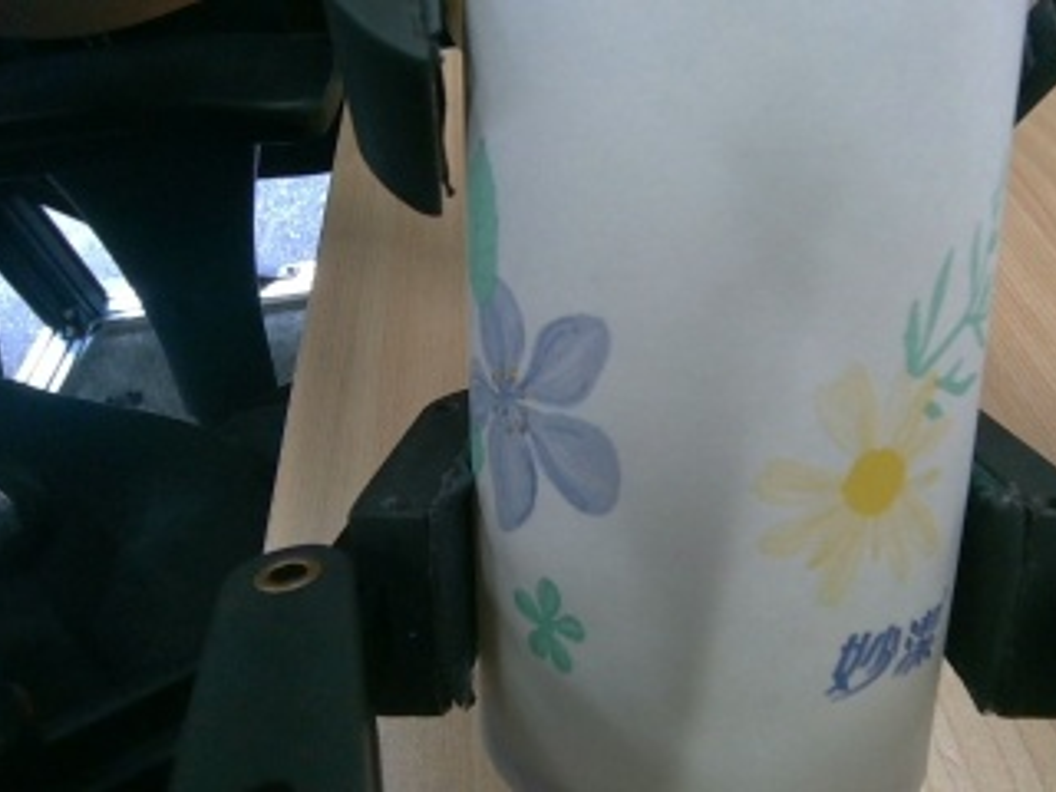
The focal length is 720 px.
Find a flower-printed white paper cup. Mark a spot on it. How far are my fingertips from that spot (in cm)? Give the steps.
Where the fingertips would meet: at (685, 437), depth ≈ 11.2 cm
Flower-printed white paper cup: at (740, 156), depth ≈ 5.4 cm
Forward = object depth - fingertip depth = 5.4 - 11.2 = -5.8 cm
Right of the fingertips ≈ 0.0 cm
Down from the fingertips ≈ -2.4 cm
Straight-line distance = √(forward² + right² + down²) = √((-5.8)² + 0.0² + (-2.4)²) = 6.3 cm
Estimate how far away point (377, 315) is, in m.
0.287
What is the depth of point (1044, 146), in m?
0.350
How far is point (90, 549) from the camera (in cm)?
26.5
